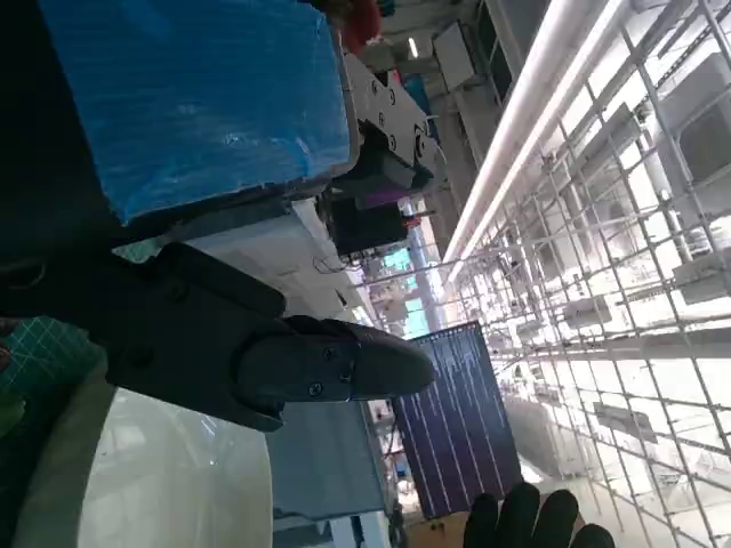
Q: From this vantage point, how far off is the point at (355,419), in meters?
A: approximately 1.171 m
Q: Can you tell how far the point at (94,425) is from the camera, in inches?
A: approximately 8.7 in
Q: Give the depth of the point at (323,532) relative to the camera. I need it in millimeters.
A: approximately 1205 mm
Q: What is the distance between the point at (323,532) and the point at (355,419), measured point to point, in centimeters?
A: approximately 33.3 cm
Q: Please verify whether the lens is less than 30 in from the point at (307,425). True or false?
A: false
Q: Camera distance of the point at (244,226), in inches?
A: approximately 84.1 in
